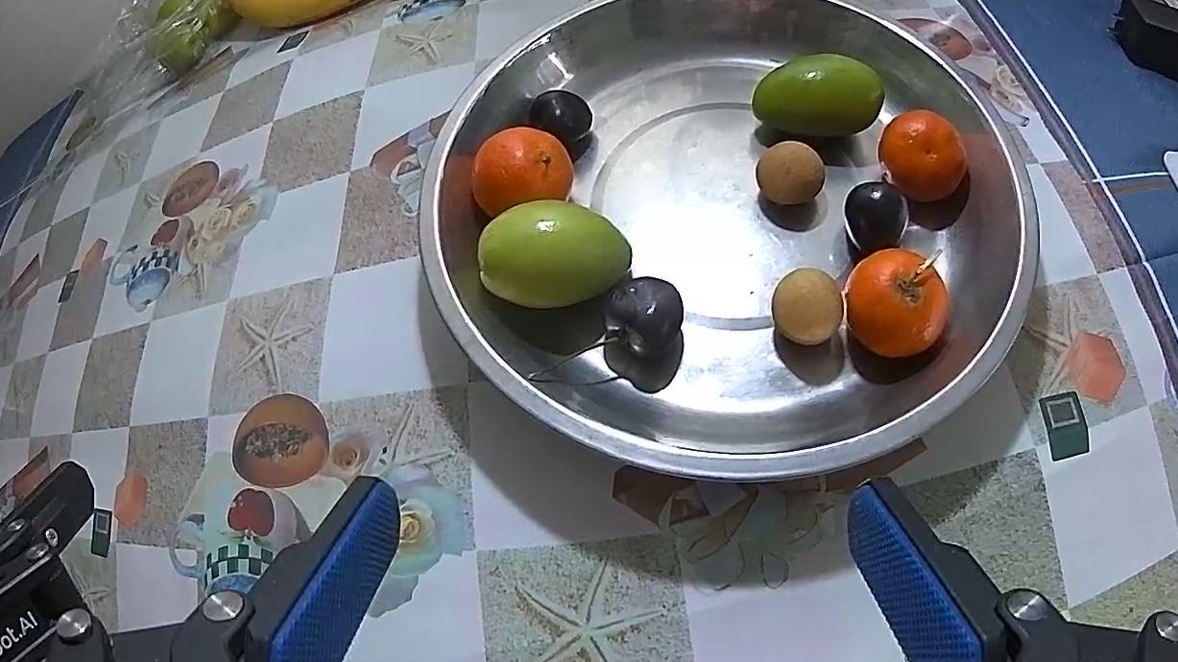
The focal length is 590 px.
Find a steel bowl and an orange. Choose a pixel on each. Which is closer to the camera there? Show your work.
Steel bowl: pixel (667, 61), depth ≈ 26.6 cm
Orange: pixel (517, 165), depth ≈ 21.0 cm
Comparison: 21.0 < 26.6
Closer: orange
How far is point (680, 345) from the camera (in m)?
0.207
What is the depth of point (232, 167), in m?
0.292
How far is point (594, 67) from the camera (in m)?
0.262
